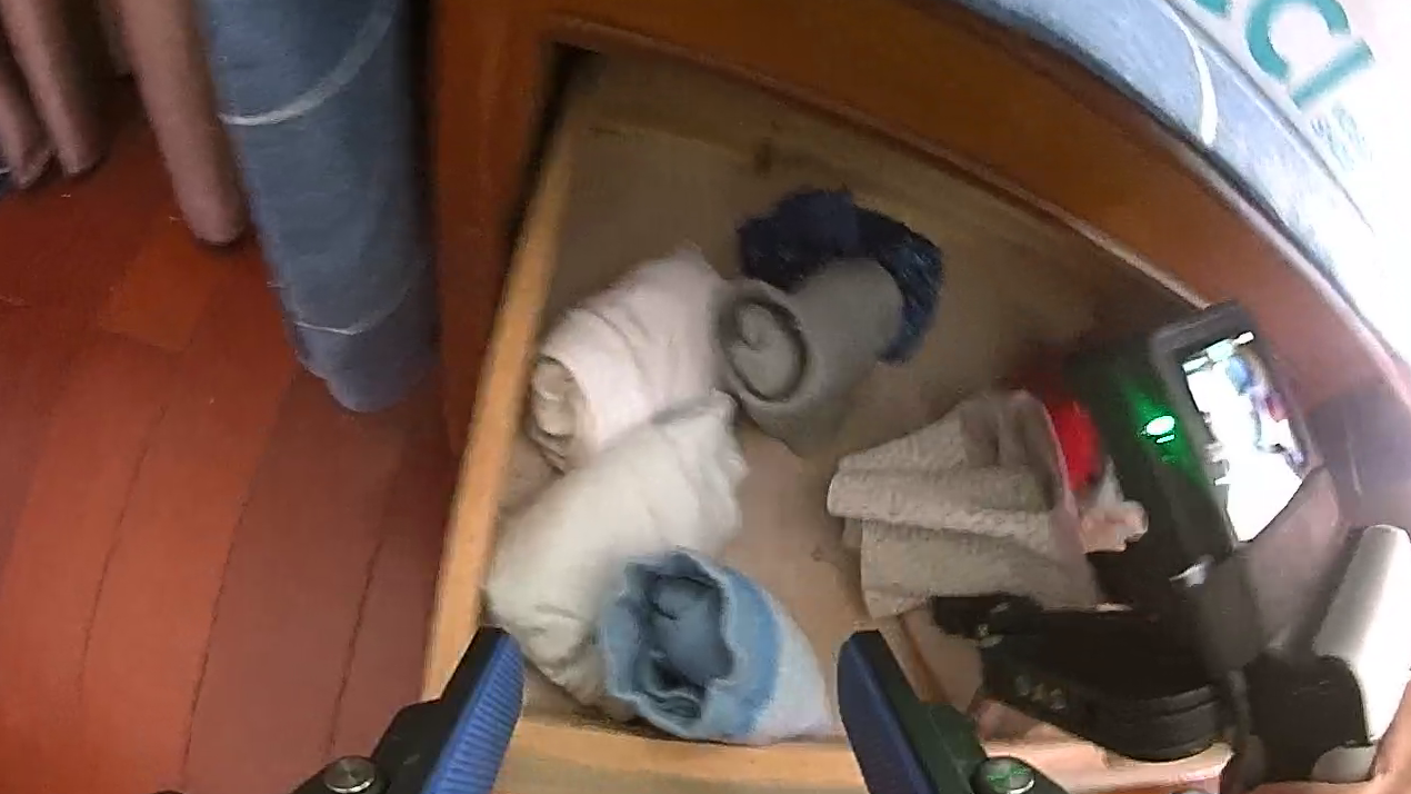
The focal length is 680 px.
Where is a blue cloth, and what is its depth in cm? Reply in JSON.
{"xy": [703, 655], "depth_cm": 18.7}
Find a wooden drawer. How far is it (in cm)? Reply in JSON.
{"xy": [661, 154], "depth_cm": 32.7}
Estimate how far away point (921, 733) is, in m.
0.083
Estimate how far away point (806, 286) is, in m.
0.238
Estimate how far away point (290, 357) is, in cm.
50.1
